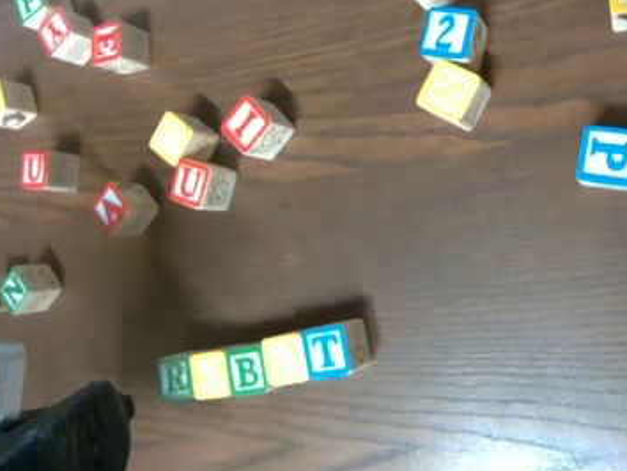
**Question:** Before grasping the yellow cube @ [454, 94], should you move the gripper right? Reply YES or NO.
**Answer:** YES.

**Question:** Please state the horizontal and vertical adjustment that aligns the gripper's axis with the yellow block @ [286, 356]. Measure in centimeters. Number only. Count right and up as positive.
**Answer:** (-7.3, -16.8)

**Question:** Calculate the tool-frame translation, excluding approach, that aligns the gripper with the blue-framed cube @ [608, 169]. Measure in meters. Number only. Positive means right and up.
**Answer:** (0.106, -0.037)

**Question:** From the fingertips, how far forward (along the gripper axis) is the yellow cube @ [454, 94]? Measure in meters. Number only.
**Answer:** 0.255

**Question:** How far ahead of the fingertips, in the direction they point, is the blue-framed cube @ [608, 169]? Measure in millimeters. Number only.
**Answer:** 205

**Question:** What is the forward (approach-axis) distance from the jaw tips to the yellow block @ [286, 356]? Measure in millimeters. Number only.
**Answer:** 215

